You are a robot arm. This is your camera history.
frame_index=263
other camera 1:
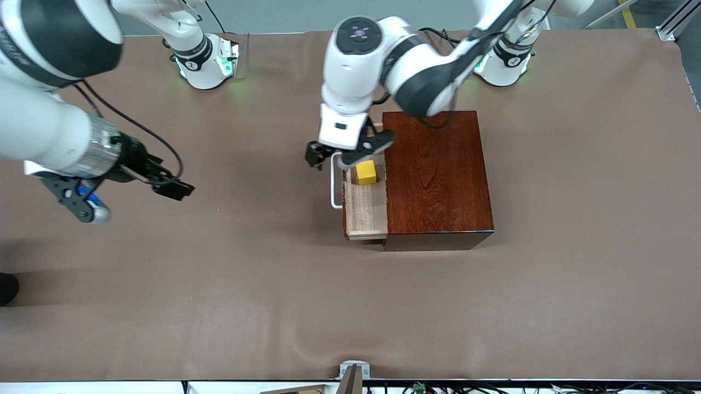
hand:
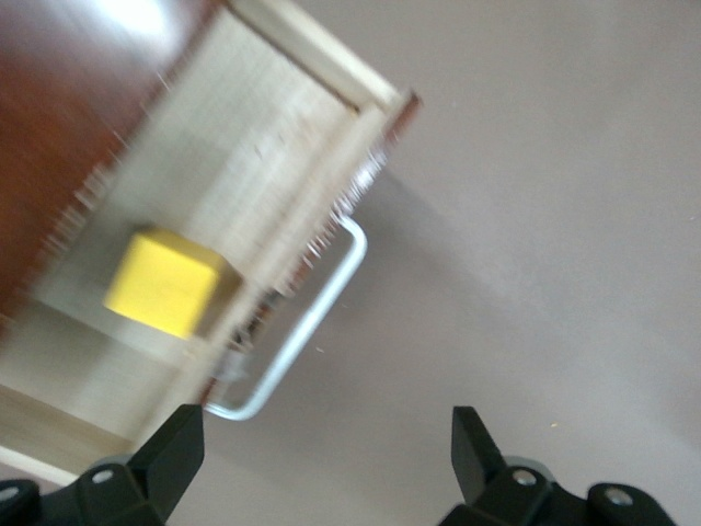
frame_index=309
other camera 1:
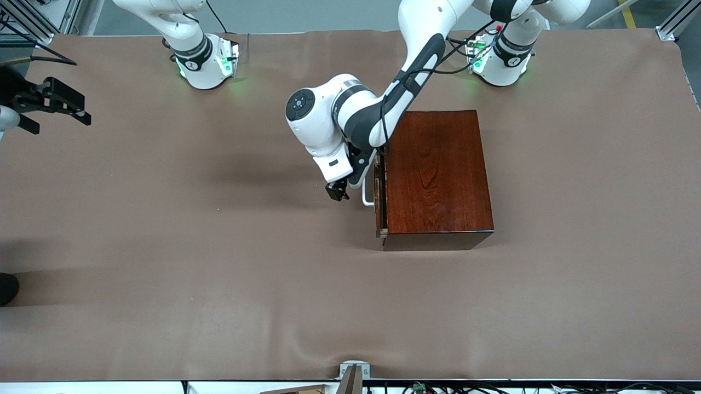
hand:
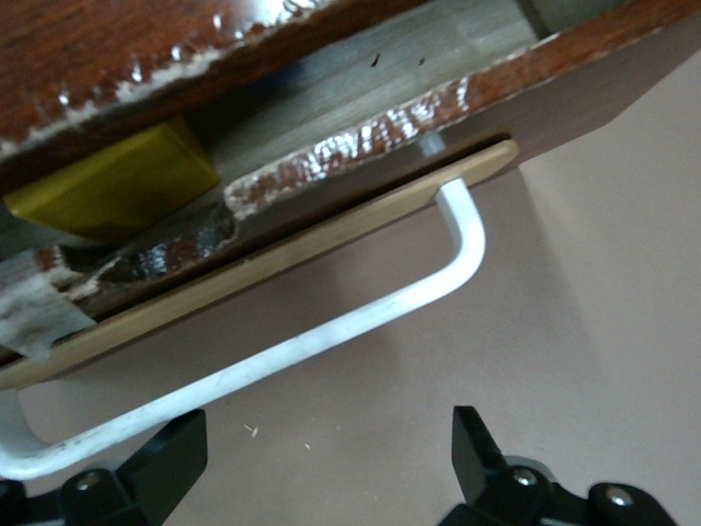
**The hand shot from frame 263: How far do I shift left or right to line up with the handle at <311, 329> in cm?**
left: 3.5 cm

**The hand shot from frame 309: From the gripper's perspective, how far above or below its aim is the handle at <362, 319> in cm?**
up: 4.9 cm

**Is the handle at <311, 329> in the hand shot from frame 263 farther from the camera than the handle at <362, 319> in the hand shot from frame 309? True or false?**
true

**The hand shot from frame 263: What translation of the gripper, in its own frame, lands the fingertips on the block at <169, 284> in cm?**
left: 10.1 cm / up: 4.4 cm / forward: 9.5 cm

